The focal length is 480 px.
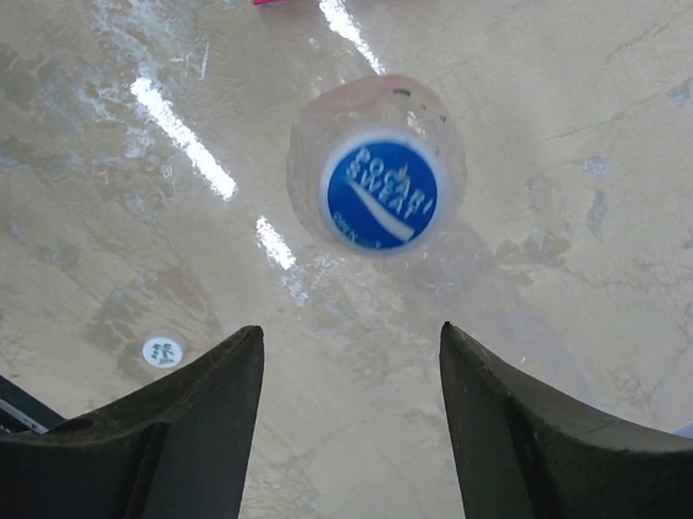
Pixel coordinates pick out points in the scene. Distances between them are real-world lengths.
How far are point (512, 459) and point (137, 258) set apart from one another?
31.2 centimetres

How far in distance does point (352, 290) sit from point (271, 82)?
0.157 m

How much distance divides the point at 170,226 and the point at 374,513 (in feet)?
1.201

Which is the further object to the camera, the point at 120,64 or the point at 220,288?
the point at 220,288

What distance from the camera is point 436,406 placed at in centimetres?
43.0

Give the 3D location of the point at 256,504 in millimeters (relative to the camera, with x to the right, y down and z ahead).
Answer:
(-90, 244, 470)

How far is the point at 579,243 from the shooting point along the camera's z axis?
36.4 centimetres

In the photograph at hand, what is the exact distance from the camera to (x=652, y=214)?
0.359m

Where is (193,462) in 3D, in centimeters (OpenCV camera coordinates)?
(-2.7, 3.6, 8.4)

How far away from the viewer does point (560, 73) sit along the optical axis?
0.304 metres

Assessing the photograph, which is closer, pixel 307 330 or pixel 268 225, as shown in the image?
pixel 268 225

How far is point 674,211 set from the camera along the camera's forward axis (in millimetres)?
359

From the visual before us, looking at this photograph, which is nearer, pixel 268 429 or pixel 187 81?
pixel 187 81

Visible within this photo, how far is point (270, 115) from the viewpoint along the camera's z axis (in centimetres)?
29.9

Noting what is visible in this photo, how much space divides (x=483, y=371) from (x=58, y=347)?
0.365 m

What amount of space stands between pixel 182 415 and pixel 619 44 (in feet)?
1.105

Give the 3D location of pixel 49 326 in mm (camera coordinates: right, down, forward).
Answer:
(-219, 50, 354)

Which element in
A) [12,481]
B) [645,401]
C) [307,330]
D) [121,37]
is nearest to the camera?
[12,481]

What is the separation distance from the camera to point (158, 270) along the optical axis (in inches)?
13.42

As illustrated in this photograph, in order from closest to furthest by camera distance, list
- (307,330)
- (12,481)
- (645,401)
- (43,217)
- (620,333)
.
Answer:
(12,481)
(43,217)
(307,330)
(620,333)
(645,401)

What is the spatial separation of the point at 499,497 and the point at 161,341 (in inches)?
12.96

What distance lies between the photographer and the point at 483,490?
0.095 m

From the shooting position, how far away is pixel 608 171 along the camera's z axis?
0.338 metres
